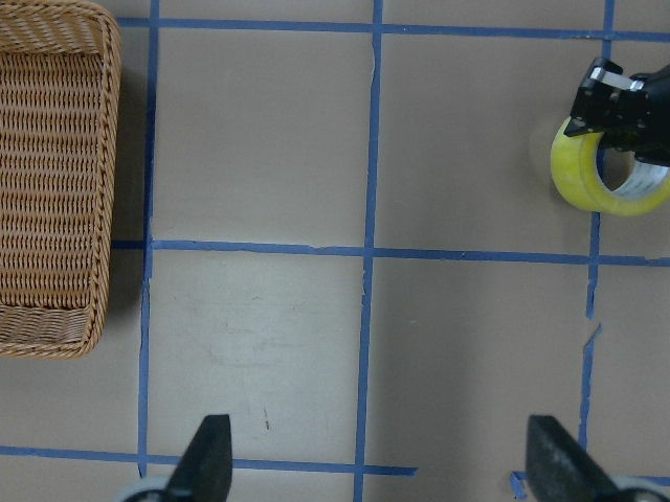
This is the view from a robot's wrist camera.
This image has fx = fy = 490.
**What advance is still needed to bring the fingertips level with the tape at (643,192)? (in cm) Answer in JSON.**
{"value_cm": 31.9}

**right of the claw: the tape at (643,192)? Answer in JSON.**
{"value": true}

